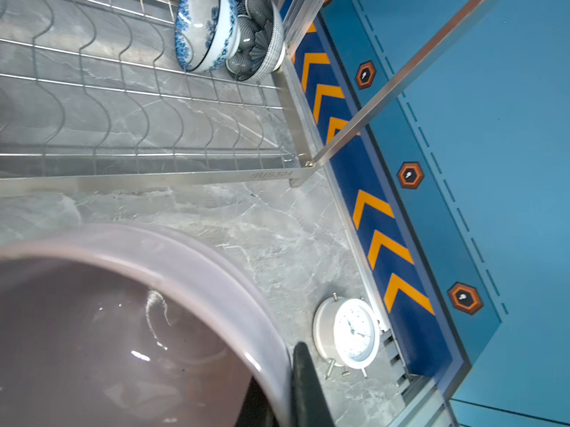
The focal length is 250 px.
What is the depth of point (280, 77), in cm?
41.2
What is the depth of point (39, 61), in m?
0.29
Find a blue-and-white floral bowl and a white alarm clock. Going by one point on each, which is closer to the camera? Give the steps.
Blue-and-white floral bowl: pixel (203, 34), depth ~ 37.6 cm
White alarm clock: pixel (351, 332), depth ~ 33.7 cm
Depths: 33.7 < 37.6
Answer: white alarm clock
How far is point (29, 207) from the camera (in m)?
0.25
